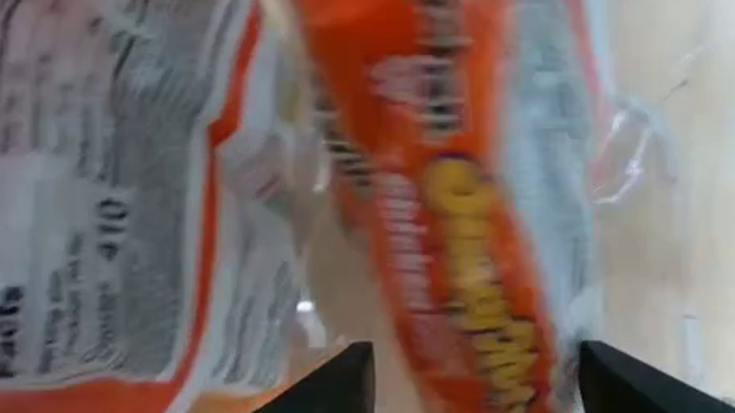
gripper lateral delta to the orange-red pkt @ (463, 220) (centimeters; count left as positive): +0.6
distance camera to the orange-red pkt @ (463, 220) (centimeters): 8.9
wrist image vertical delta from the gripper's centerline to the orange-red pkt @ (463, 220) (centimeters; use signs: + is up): +3.2
